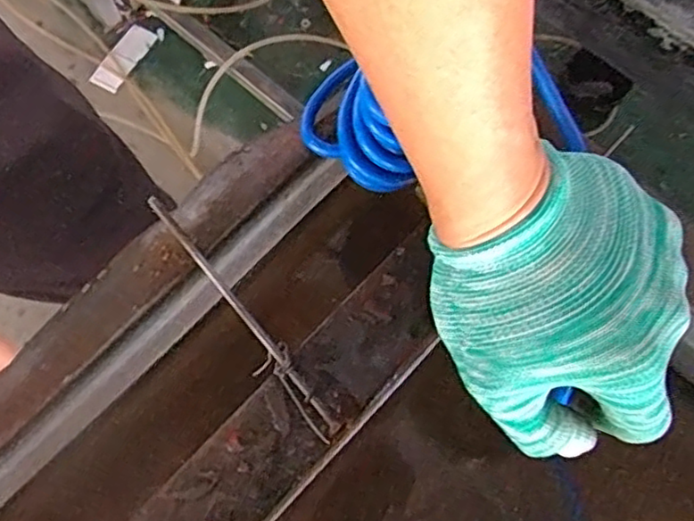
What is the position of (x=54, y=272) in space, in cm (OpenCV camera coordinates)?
(-24.2, 1.0, 54.9)

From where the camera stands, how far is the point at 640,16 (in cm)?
40.4

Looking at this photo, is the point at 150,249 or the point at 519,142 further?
the point at 150,249

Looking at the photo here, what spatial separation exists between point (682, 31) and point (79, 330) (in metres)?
0.38

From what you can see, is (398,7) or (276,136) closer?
(398,7)

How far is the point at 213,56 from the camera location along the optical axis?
1155 mm

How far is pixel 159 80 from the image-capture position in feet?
4.48

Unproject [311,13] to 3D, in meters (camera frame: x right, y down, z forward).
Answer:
(-0.072, -0.507, 1.358)

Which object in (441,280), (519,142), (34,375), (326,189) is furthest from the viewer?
(326,189)

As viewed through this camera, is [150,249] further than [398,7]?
Yes

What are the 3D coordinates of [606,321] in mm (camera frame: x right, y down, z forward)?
(99, 23, 253)

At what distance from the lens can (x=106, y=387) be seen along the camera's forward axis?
373mm

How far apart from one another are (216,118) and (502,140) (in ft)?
3.59

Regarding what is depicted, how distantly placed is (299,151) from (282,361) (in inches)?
4.62

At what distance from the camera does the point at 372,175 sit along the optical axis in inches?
13.23

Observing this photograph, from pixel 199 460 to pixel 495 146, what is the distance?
8.01 inches

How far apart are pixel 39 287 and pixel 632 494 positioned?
48.6 cm

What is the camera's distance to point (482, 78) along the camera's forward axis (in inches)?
7.83

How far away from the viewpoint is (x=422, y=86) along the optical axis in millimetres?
201

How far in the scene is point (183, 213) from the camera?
0.36m

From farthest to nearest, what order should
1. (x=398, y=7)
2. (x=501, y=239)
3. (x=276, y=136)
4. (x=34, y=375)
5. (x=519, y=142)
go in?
(x=276, y=136)
(x=34, y=375)
(x=501, y=239)
(x=519, y=142)
(x=398, y=7)

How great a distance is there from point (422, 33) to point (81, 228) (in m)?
0.42

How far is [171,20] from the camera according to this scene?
1.18 metres
